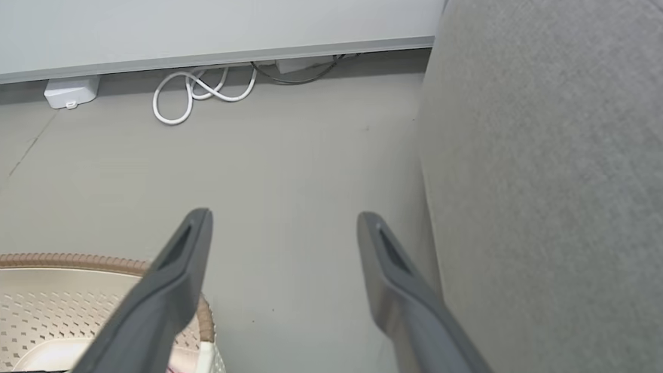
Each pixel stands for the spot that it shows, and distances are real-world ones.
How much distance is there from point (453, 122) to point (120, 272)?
28.9 centimetres

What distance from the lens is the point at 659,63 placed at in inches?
5.51

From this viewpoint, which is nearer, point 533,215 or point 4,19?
point 533,215

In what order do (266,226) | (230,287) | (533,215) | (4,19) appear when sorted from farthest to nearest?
(4,19), (266,226), (230,287), (533,215)

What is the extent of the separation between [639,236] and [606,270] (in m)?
0.016

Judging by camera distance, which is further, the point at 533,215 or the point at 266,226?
the point at 266,226

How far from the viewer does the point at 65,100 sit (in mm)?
669

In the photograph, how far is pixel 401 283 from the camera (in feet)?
0.259

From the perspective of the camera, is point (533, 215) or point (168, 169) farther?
point (168, 169)

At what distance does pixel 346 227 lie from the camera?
486 mm

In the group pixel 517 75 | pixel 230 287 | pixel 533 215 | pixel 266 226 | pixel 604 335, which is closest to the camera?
pixel 604 335

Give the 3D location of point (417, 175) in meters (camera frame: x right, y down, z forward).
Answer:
(0.119, -0.014, 0.542)

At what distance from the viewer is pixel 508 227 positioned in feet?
0.642

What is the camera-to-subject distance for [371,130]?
0.606 metres

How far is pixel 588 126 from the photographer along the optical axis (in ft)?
0.508

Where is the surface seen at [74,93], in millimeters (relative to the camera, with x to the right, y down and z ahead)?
(-501, -184, 667)

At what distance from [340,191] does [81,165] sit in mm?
433

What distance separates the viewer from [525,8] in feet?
0.706

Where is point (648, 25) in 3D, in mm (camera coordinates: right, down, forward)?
(119, -61, 150)

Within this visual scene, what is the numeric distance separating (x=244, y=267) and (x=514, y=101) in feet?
1.144

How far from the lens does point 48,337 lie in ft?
1.168

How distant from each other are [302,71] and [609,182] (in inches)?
24.69

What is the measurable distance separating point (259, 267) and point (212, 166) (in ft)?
0.653
